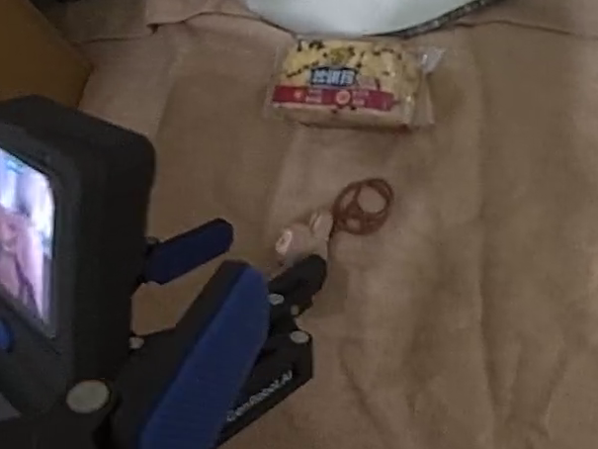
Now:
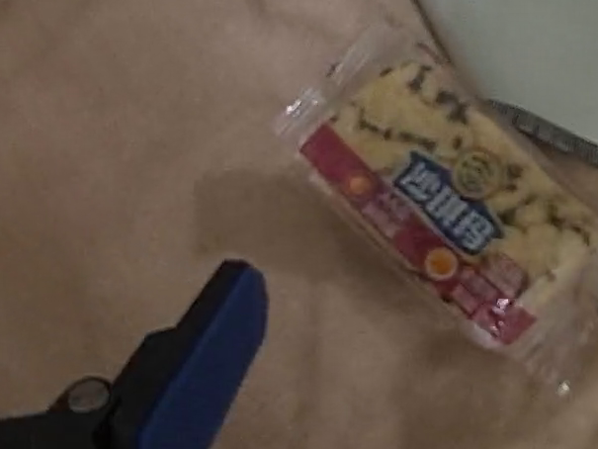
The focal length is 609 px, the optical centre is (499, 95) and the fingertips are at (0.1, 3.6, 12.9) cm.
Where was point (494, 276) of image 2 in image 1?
[364, 86]
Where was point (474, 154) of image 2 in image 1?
[333, 53]
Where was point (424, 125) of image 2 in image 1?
[310, 58]
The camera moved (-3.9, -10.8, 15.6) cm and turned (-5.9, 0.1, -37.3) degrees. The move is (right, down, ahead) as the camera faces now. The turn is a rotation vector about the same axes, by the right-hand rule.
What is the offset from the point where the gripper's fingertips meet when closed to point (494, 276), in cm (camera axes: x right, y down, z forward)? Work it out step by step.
Match in image 1: (364, 86)
Lens distortion: small
Corrected for the turn = (364, 86) rotated by (5.9, -0.1, 37.3) degrees = (415, -54)
Disparity in y = -54 - 276 = -330 px
Pixels from centre = -54 - 95 = -149 px
Depth = (focal length · move down - pixels from centre · move ahead) / disparity = (609 · (-10.8) - (-149) · 15.6) / (-330) = (-6577.2 - (-2324.4)) / (-330) = -4252.8 / (-330) = 12.9 cm
Right of the camera ≈ -0.1 cm
Down from the camera ≈ 4.0 cm
Offset = (right, down, depth) - fingertips = (-0.1, 4.0, 12.9) - (0.1, 3.6, 12.9) = (-0.2, 0.4, 0.0) cm
Would closing now pinch that exact spot? yes
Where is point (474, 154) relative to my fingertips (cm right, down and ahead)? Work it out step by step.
Match in image 1: (333, 53)
Lens distortion: small
Corrected for the turn = (333, 53) rotated by (5.9, -0.1, 37.3) degrees = (409, -101)
Disparity in y = -101 - 154 = -255 px
Pixels from centre = -101 - 95 = -196 px
Depth = (focal length · move down - pixels from centre · move ahead) / disparity = (609 · (-10.8) - (-196) · 15.6) / (-255) = (-6577.2 - (-3057.6)) / (-255) = -3519.6 / (-255) = 13.8 cm
Right of the camera = (x - centre x) · depth / focal length = (474 - 499) · 13.8 / 609 = -0.6 cm
Down from the camera = (y - centre y) · depth / focal length = (154 - 95) · 13.8 / 609 = 1.3 cm
Offset = (right, down, depth) - fingertips = (-0.6, 1.3, 13.8) - (0.1, 3.6, 12.9) = (-0.7, -2.3, 0.9) cm
Would closing now pinch that exact spot? no
